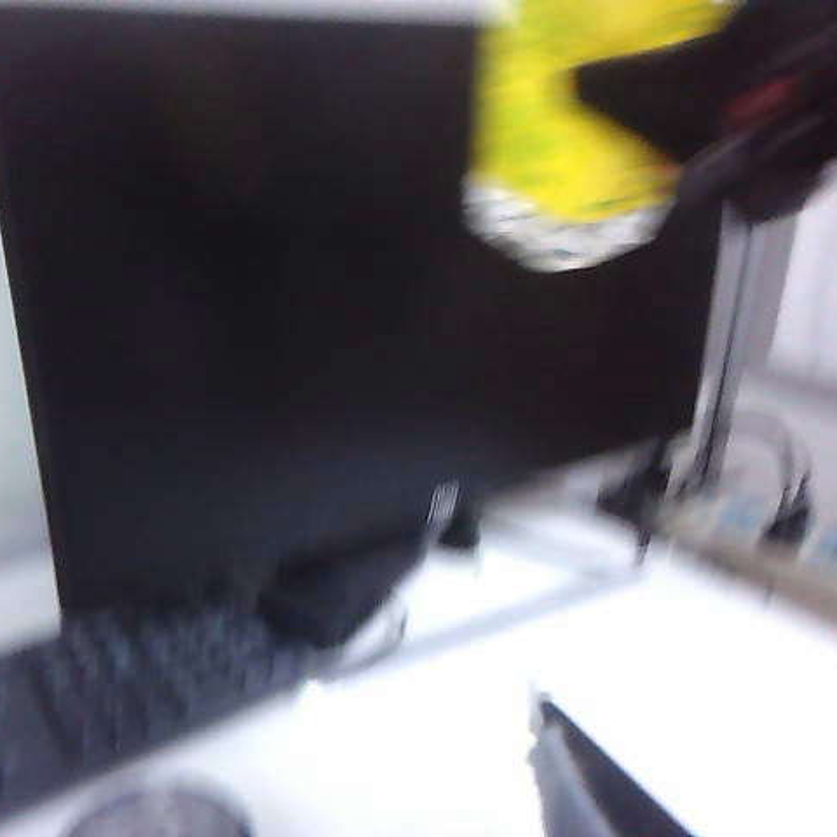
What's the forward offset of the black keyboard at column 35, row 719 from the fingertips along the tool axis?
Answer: 255 millimeters
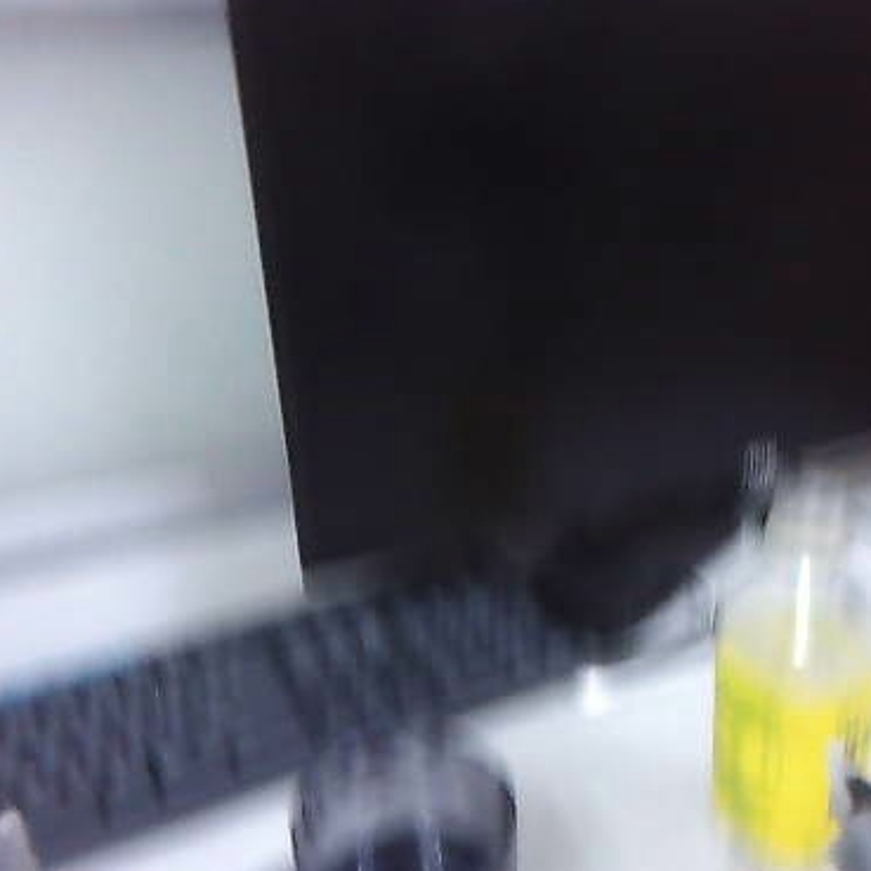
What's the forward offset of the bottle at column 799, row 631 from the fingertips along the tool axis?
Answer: 258 millimeters
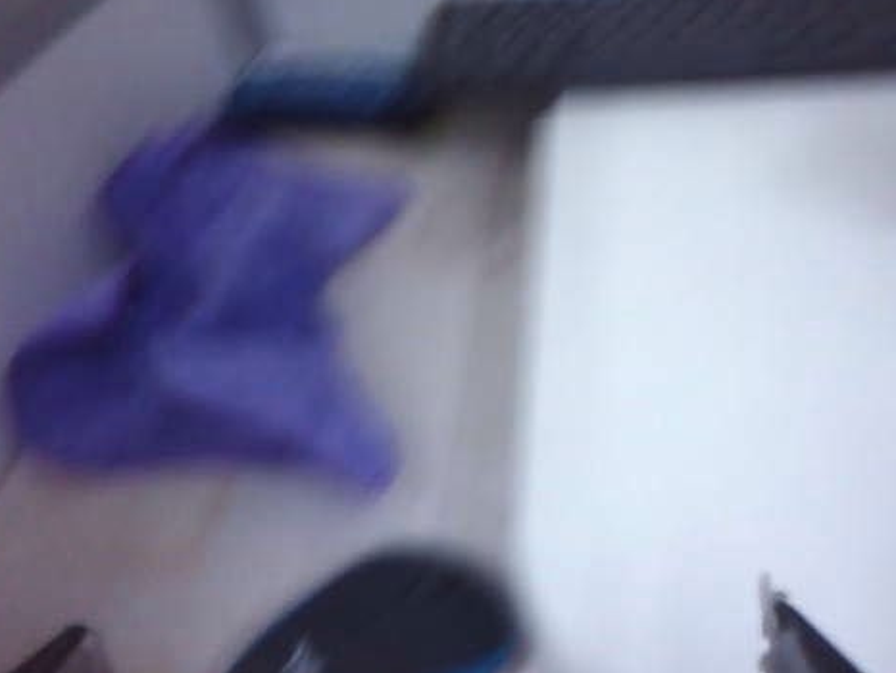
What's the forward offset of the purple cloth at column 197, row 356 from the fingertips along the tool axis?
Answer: 226 millimeters
